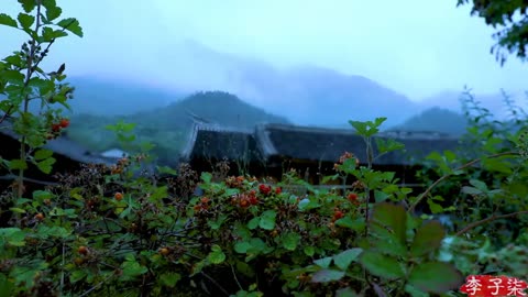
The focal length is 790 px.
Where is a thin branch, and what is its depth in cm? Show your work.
Location: (451, 174)
Opposite edges: (407, 210), (516, 152)
Size in the image = √((516 - 407)² + (210 - 152)²) = 123 px
Physical size ≈ 19.2 cm
Depth = focal length × physical size / size in the image = 790 × 19.2 / 123 = 123.3 cm
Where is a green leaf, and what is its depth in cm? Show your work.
Location: (436, 277)
Opposite edges: (409, 276), (463, 278)
Size in the image = √((463 - 409)² + (278 - 276)²) = 54 px
Physical size ≈ 6.3 cm
Depth = focal length × physical size / size in the image = 790 × 6.3 / 54 = 92.2 cm
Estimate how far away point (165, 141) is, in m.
1.741
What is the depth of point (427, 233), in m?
0.943
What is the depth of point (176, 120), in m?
1.748
